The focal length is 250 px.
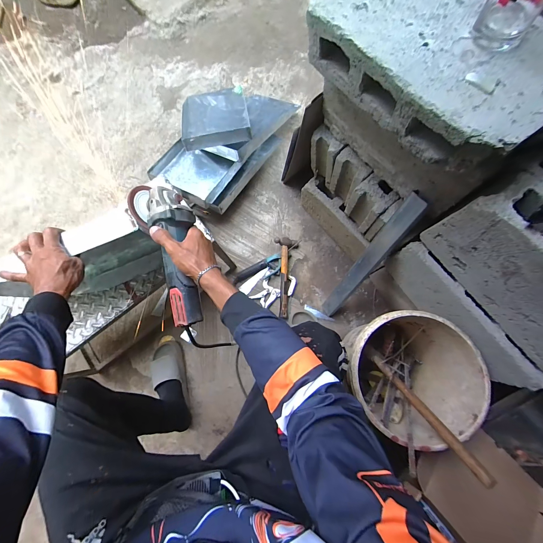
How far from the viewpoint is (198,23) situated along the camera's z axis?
135.7cm

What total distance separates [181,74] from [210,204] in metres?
0.89

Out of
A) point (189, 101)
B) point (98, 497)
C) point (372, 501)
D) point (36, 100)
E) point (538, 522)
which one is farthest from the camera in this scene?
point (36, 100)

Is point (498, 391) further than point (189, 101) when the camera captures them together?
No

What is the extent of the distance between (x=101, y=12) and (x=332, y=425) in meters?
2.33

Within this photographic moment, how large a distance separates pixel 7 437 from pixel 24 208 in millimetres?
1396

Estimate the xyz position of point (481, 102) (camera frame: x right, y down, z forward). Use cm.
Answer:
(27.4, -22.0, 32.4)

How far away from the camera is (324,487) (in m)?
0.23

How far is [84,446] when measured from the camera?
440mm

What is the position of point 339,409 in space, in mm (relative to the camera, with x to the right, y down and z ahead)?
(79, 159, 287)

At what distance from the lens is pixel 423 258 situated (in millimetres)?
589

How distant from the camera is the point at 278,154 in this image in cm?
115.1

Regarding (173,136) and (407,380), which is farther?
(173,136)

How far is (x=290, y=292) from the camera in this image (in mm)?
994

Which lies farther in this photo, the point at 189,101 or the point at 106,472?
the point at 189,101

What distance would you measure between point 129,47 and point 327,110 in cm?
141.8

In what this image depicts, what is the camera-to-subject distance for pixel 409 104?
36.4cm

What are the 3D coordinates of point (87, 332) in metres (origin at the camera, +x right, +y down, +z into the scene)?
(-0.523, 0.173, 0.709)

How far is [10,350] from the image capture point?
0.32 m

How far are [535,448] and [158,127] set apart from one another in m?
2.04

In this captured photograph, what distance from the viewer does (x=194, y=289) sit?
45.3cm

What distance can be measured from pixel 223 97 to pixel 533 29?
3.653ft

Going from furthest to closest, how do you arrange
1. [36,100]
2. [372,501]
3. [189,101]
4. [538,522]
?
[36,100]
[189,101]
[538,522]
[372,501]
